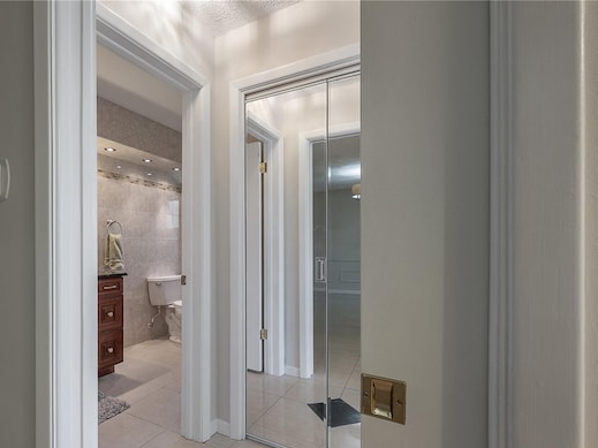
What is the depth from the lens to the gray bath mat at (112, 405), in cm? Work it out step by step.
Edge pixels: (100, 390), (100, 424)
Physical size across the line of sight ≈ 25.9 cm
Size in pixels = 424 − 390 = 34 px
Focal length ≈ 310 px
Distance = focal length × physical size / size in pixels = 310 × 25.9 / 34 = 236.1 cm
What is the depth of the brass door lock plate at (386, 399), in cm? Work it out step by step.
Edge pixels: (362, 374), (405, 423)
Physical size across the line of sight ≈ 10.6 cm
Size in pixels = √((405 − 362)² + (423 − 374)²) = 65 px
Distance = focal length × physical size / size in pixels = 310 × 10.6 / 65 = 50.6 cm
